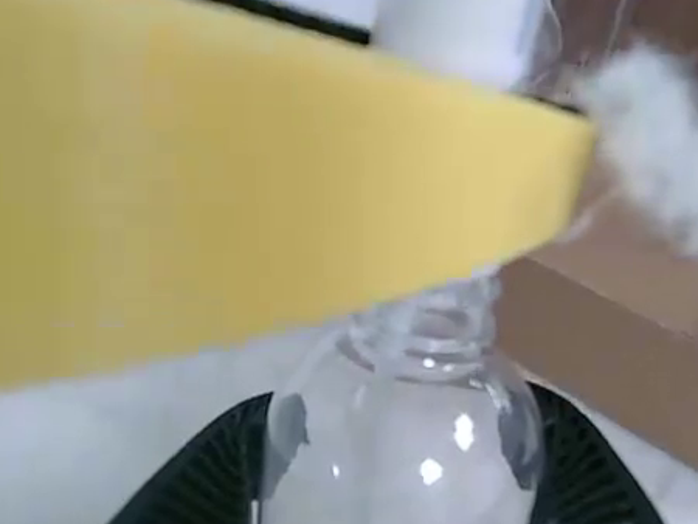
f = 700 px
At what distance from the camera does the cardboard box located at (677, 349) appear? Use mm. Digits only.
169
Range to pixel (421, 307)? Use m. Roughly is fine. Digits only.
0.10
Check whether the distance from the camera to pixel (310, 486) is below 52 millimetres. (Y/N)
N
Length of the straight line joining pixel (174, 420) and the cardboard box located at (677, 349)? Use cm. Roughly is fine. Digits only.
14
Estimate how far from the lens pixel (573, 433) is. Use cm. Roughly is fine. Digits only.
11
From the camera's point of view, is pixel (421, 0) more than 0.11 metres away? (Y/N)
N
